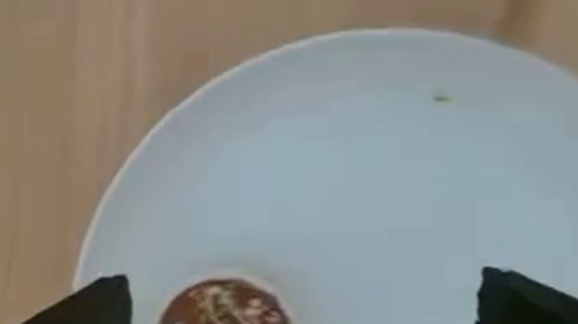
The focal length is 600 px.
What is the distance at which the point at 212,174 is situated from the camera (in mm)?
191

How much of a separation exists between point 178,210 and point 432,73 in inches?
3.52

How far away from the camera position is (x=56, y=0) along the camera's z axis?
203mm

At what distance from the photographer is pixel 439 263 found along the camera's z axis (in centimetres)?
19.3

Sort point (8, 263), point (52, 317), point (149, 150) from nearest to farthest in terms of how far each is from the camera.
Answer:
point (52, 317), point (149, 150), point (8, 263)

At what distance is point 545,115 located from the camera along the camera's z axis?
0.605ft

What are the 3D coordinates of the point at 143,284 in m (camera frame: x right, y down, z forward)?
(-0.048, 0.040, 0.192)

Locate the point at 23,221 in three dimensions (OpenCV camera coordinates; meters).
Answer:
(-0.096, 0.021, 0.209)

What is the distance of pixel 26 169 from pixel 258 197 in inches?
3.37

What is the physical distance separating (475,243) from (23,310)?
0.160m

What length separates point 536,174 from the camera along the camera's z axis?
0.188m

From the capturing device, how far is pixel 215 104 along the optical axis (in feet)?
0.616

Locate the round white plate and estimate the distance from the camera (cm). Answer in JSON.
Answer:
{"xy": [443, 195], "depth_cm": 19.2}

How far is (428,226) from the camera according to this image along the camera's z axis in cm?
19.3

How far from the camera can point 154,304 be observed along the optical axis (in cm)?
19.2

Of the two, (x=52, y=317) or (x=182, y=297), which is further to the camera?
(x=182, y=297)

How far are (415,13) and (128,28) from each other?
9.5cm

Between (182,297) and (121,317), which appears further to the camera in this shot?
(182,297)
